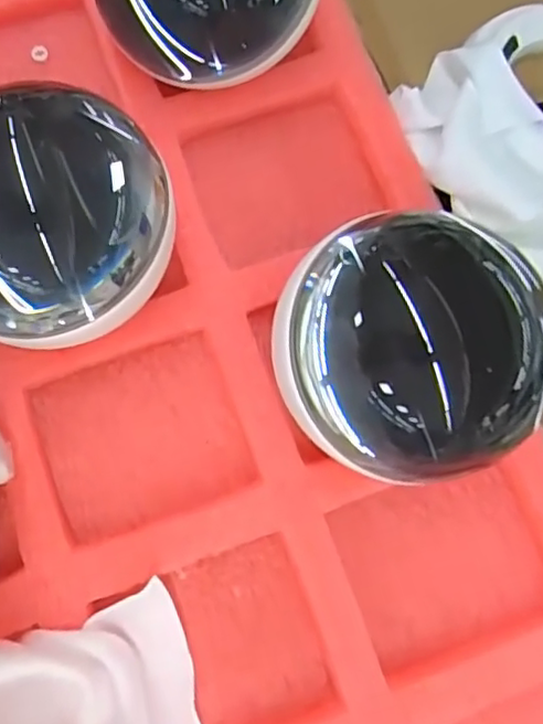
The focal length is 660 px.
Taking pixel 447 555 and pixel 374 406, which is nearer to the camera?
pixel 374 406

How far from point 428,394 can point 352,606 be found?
7.6 cm

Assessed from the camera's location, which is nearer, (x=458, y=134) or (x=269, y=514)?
(x=269, y=514)

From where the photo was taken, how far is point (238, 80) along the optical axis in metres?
0.230

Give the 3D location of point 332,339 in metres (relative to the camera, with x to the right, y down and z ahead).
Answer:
(0.016, -0.007, 0.189)

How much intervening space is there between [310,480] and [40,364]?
0.313ft

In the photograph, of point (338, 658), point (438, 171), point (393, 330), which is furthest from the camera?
point (438, 171)

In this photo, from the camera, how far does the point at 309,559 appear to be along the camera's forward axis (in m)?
0.218

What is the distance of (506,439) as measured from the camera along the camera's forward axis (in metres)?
0.189

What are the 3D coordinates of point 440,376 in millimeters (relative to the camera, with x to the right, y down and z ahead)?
(43, 3, 183)

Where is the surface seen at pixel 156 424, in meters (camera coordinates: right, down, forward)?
(-0.040, 0.021, 0.225)

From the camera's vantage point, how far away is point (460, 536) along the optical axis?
233mm

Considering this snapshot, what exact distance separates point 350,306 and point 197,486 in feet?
0.266

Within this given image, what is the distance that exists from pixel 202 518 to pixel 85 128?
124 mm

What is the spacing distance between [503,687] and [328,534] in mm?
67

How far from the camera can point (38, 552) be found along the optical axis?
205mm

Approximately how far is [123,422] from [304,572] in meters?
0.075

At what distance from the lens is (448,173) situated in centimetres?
23.5

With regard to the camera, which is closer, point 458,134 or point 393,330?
point 393,330

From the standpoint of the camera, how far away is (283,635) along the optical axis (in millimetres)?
223

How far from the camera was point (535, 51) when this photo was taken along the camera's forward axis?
264mm

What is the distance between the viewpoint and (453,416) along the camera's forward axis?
7.25 inches

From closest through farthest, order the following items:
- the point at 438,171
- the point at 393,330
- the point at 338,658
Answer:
the point at 393,330 → the point at 338,658 → the point at 438,171
